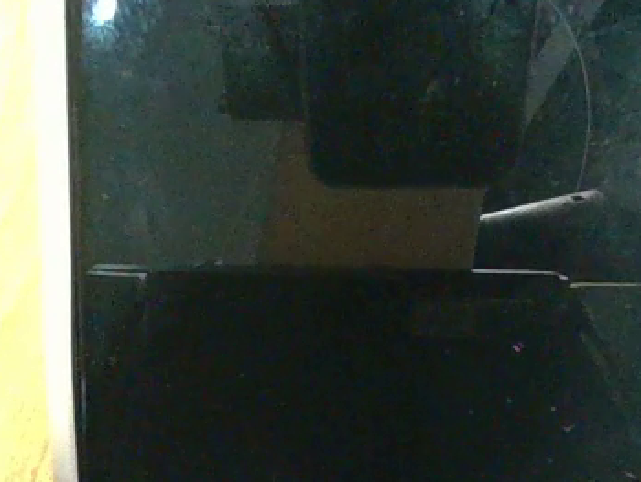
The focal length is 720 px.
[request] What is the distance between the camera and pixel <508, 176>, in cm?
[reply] 6.9
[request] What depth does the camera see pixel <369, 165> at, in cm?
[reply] 7.0
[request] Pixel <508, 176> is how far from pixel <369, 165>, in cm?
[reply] 1.4
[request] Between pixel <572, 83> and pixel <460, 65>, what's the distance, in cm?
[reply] 1.1
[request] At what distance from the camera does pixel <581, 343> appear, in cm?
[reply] 7.2
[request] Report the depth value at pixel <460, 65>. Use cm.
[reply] 6.7
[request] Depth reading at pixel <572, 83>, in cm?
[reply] 6.7
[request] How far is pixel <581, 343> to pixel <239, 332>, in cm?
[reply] 3.6
